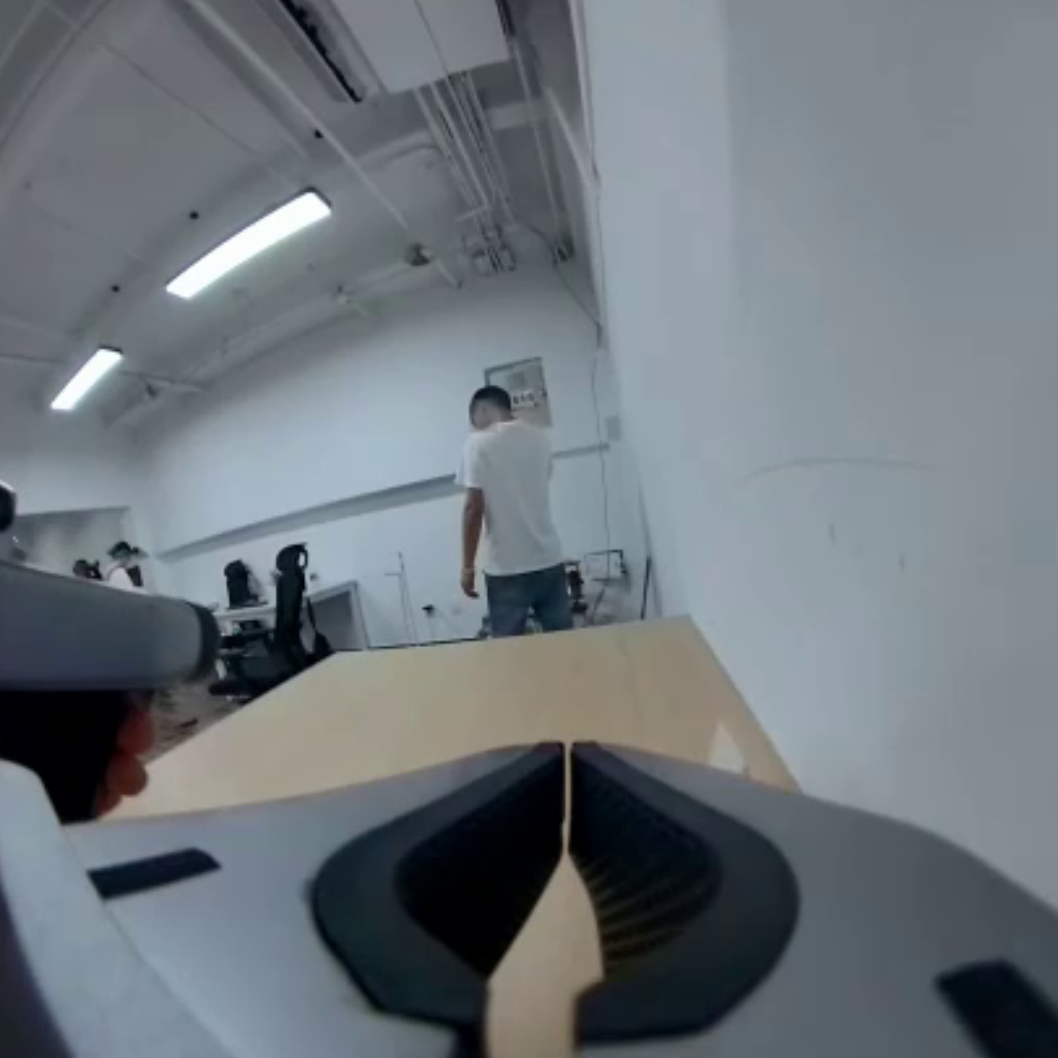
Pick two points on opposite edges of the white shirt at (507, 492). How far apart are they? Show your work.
Physical size ≈ 70.4 cm
Opposite edges: (501, 424), (516, 572)
Apparent size = sqrt((516 - 501)^2 + (572 - 424)^2) = 149 px
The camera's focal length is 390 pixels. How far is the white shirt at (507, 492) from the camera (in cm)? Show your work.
Depth = focal length * physical size / apparent size = 390 * 70.4 / 149 = 184.3 cm
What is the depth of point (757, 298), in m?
0.28
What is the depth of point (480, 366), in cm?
283.2
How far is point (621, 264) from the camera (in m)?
1.01
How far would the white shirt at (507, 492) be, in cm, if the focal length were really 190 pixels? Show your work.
Depth = focal length * physical size / apparent size = 190 * 70.4 / 149 = 89.8 cm
